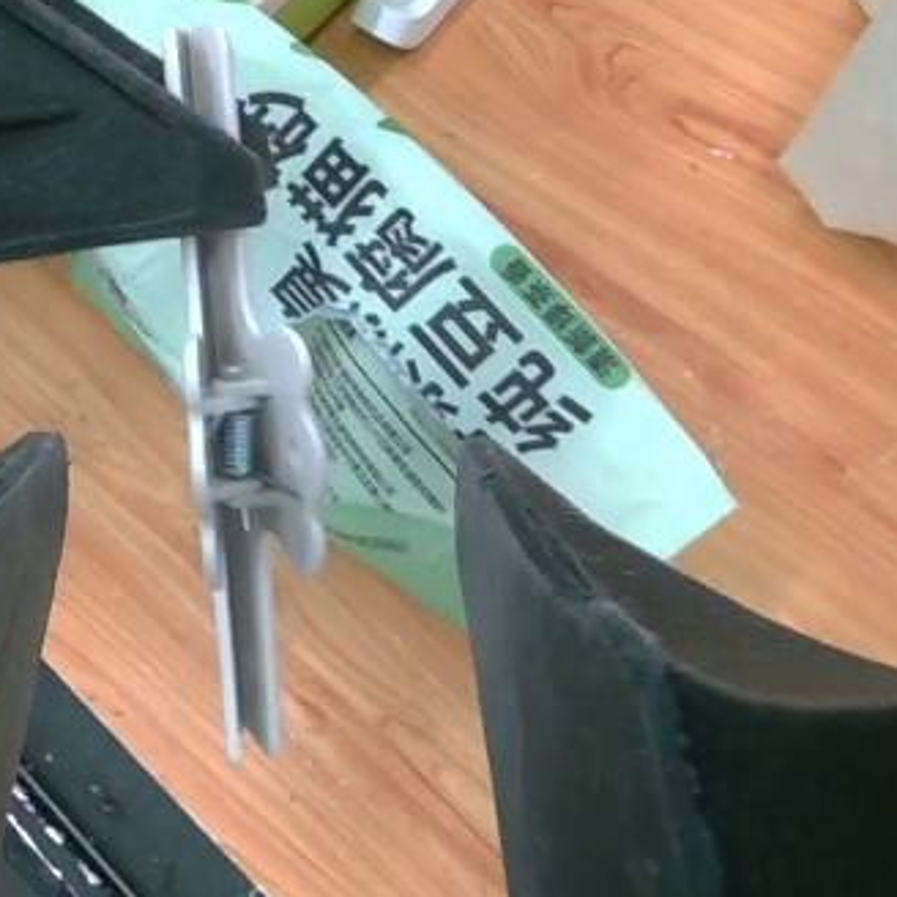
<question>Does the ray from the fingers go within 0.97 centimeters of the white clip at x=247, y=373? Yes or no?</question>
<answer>no</answer>
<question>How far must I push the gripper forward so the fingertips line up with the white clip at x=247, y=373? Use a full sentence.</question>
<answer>Along where the gripper points, the separation between its tips and the white clip at x=247, y=373 is 1.3 inches.</answer>
